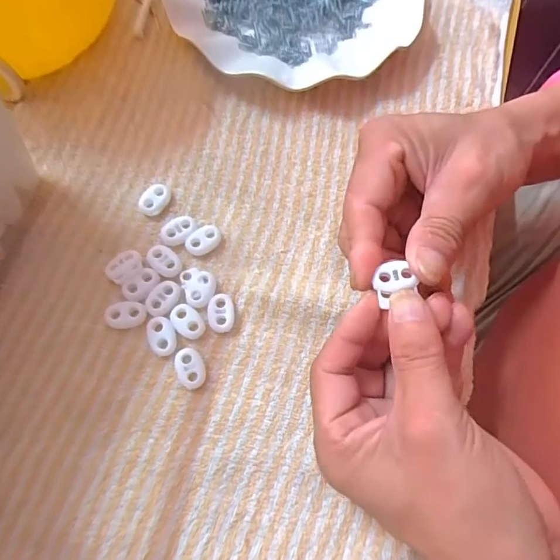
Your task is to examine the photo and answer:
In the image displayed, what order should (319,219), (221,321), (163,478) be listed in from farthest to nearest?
(319,219) → (221,321) → (163,478)

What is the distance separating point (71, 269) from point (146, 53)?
166mm

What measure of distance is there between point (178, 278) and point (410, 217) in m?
0.138

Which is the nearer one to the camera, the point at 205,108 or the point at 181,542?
the point at 181,542

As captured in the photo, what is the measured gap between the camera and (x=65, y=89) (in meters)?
0.313

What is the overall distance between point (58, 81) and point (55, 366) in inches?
7.84

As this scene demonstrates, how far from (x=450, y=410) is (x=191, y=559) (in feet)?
0.483

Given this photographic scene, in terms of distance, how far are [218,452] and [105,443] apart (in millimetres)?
59

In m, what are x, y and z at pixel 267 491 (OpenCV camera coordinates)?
(-0.006, 0.109, 0.234)

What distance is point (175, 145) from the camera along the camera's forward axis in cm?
30.1

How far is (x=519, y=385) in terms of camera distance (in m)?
0.248

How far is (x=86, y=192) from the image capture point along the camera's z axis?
0.287 meters

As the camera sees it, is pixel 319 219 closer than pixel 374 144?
No

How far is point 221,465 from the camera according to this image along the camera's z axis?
23.6cm

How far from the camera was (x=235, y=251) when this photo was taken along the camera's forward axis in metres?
0.277

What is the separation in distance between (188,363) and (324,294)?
85mm

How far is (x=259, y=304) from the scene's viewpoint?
264mm

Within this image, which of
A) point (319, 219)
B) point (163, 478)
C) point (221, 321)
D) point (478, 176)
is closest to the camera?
point (478, 176)

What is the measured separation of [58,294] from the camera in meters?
0.264

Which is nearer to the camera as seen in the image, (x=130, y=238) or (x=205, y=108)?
(x=130, y=238)

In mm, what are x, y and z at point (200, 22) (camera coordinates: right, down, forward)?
(-56, -181, 319)

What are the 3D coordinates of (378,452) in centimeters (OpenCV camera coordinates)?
(4.1, 7.1, 18.8)

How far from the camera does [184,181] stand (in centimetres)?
29.3
